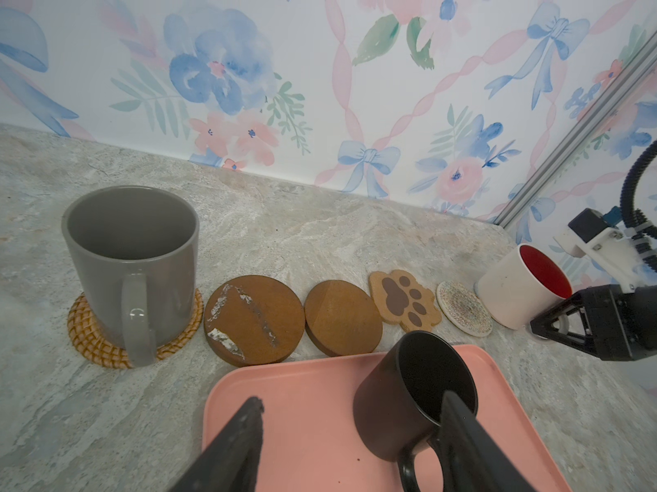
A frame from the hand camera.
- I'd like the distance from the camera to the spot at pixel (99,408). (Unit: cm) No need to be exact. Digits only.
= 23
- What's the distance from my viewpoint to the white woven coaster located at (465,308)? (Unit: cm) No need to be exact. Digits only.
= 45
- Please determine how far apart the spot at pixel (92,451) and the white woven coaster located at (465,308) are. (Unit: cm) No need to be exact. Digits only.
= 47
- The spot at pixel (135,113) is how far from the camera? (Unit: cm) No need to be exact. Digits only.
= 45
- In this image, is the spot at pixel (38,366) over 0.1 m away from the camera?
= yes
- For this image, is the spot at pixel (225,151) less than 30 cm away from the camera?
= no
